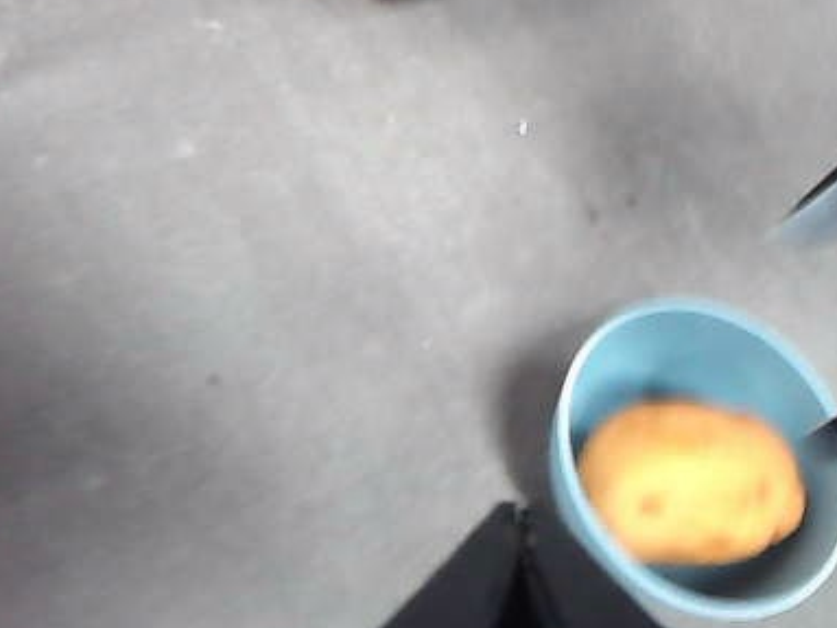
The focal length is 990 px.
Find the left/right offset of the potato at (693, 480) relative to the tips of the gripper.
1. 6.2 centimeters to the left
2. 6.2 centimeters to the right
2

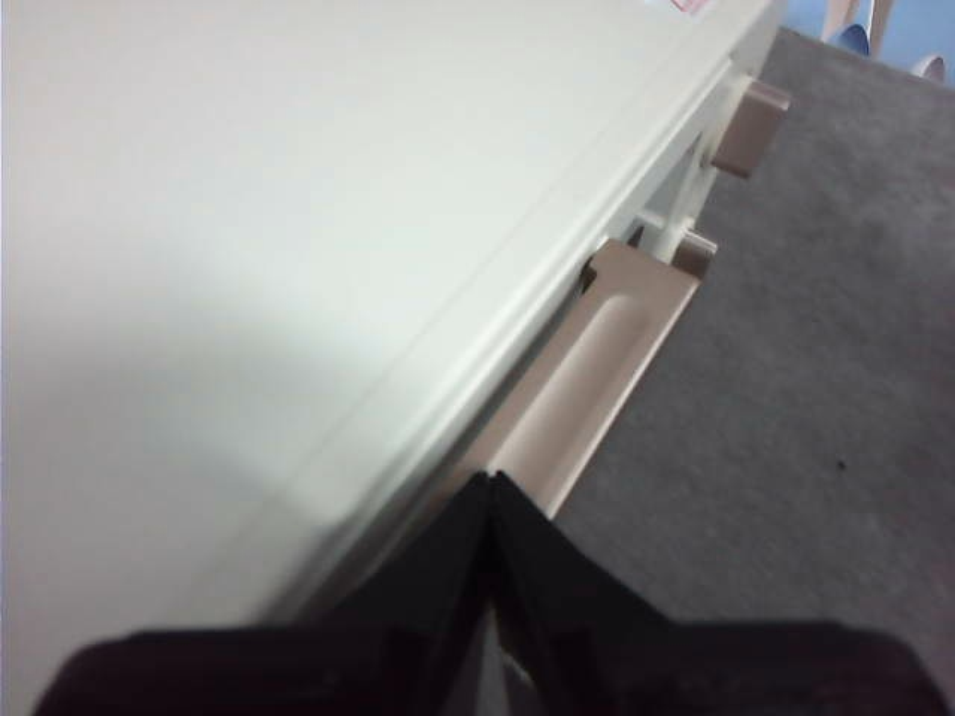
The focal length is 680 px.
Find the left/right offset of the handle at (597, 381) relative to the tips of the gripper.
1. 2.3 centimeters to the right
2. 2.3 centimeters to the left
1

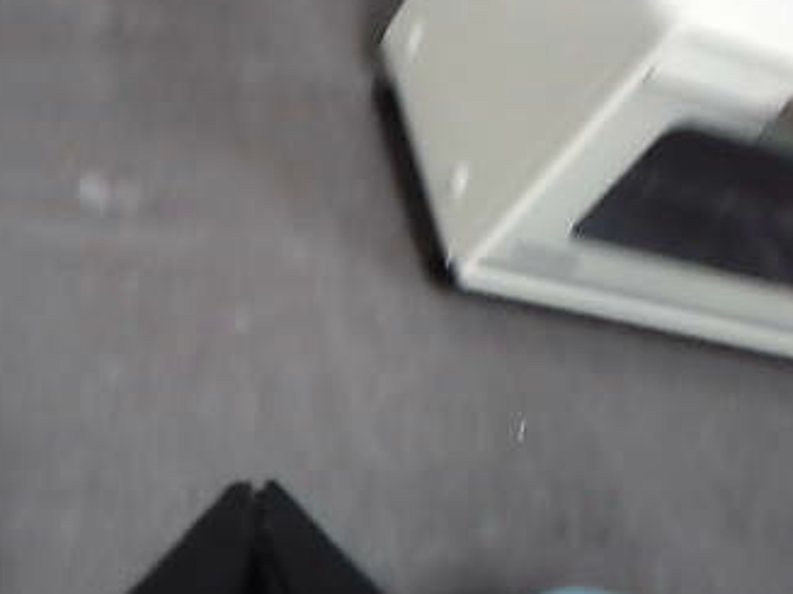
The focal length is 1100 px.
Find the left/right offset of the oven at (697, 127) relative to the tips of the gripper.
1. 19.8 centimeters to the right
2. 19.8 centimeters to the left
1

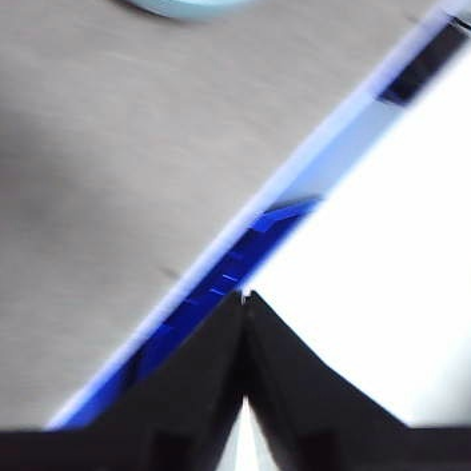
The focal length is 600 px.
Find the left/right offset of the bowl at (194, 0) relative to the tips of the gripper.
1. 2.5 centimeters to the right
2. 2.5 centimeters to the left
2

